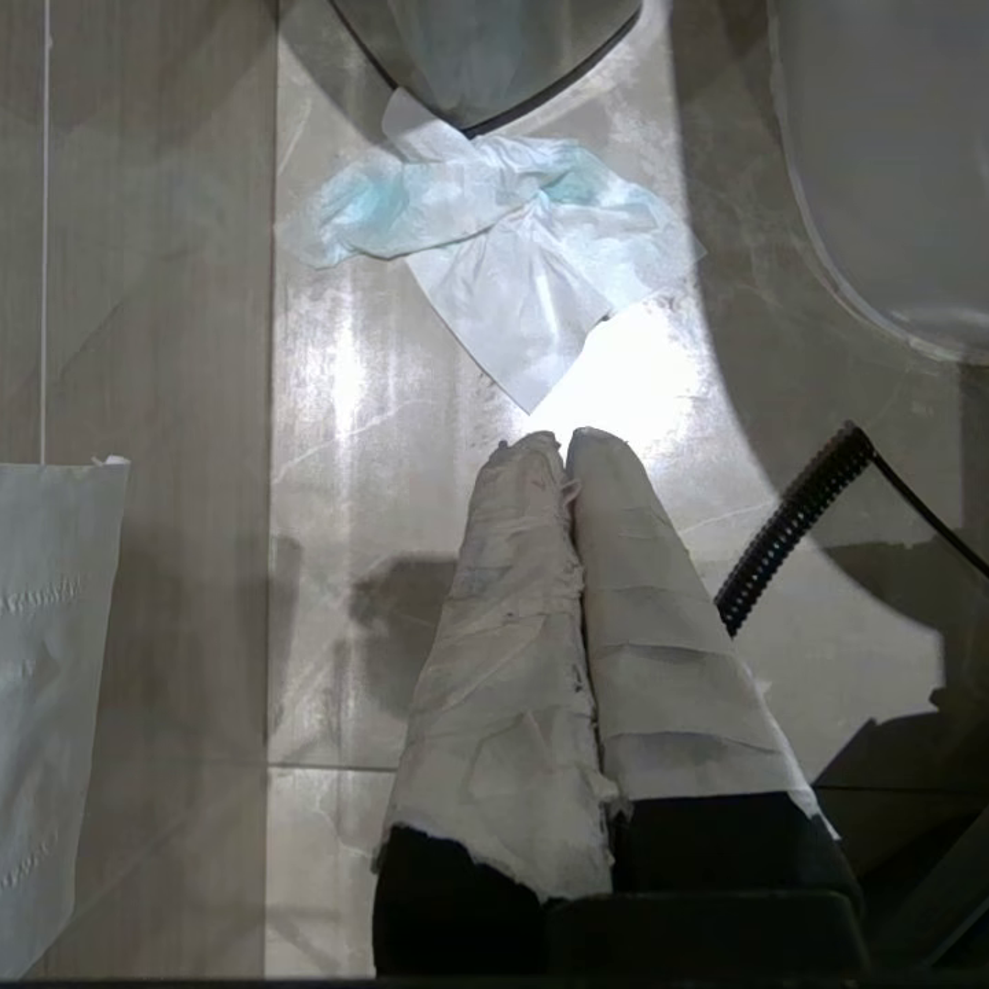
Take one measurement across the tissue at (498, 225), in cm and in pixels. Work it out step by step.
Physical span: about 14.0 cm
Endpoints: (439, 314), (556, 140)
Span in pixels = sqrt((556 - 439)^2 + (314 - 140)^2) = 210 px
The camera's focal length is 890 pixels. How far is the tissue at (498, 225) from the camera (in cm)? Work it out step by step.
Distance from the camera = focal length * physical span / span in pixels = 890 * 14.0 / 210 = 59.3 cm
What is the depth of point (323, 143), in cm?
60.2
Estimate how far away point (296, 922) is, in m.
0.622
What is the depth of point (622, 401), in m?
0.598
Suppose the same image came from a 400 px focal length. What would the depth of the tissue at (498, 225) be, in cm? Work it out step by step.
Distance from the camera = focal length * physical span / span in pixels = 400 * 14.0 / 210 = 26.7 cm
